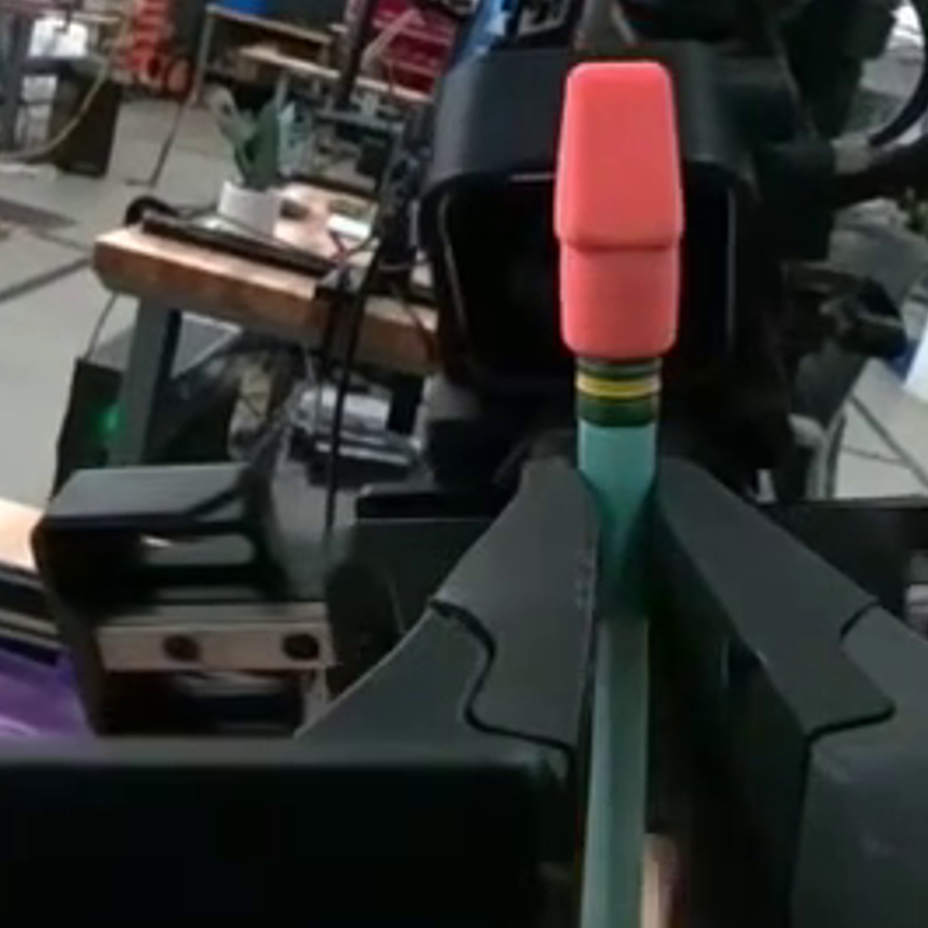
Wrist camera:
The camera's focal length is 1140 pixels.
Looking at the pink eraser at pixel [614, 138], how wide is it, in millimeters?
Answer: 10 millimeters
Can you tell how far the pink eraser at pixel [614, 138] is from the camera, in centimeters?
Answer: 9.4 centimeters
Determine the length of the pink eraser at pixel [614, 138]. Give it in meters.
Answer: 0.024 meters
